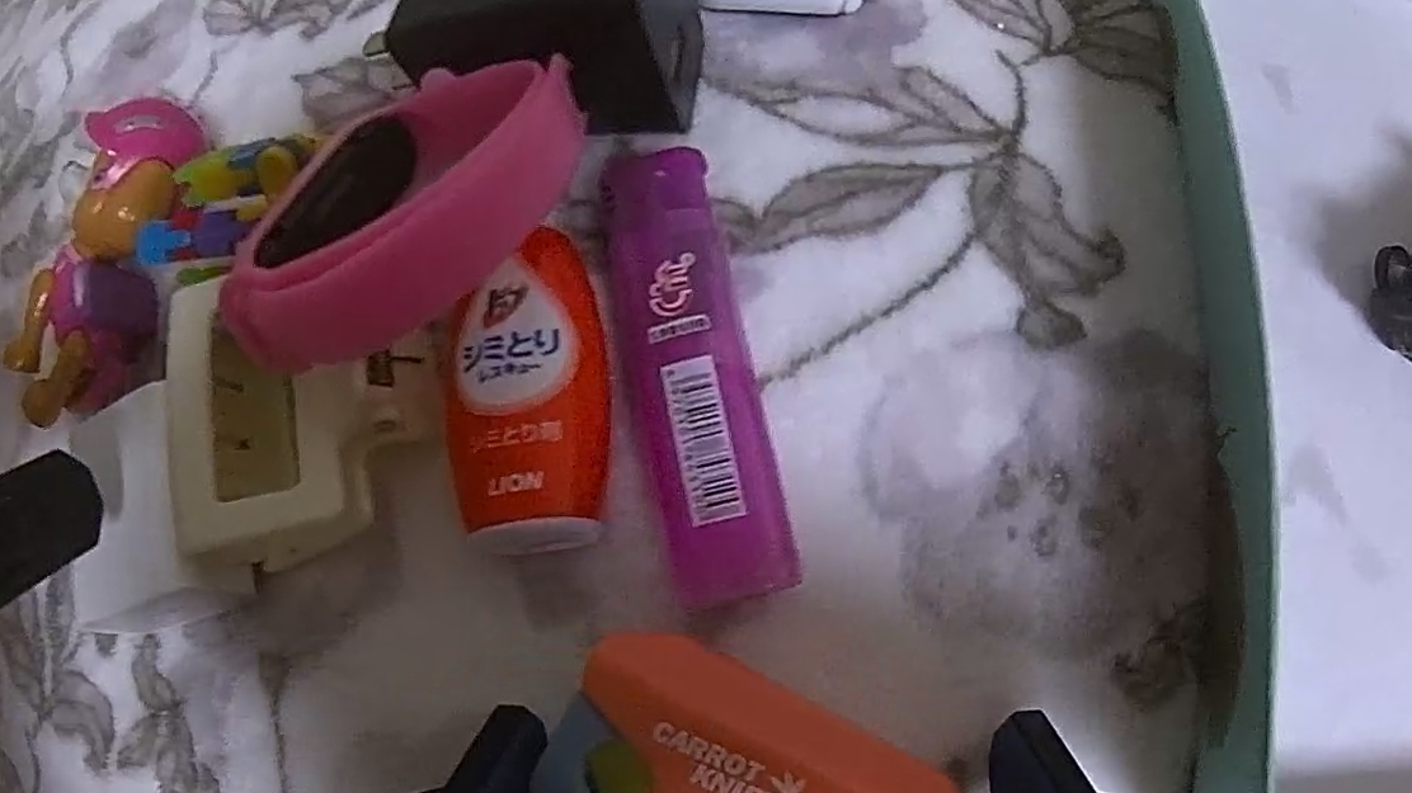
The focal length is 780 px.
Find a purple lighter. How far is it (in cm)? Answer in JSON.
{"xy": [687, 368], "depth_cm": 12.2}
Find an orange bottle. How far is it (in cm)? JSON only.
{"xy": [526, 345], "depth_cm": 11.6}
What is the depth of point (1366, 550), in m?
0.116
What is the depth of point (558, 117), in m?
0.104
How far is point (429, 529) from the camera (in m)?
0.132
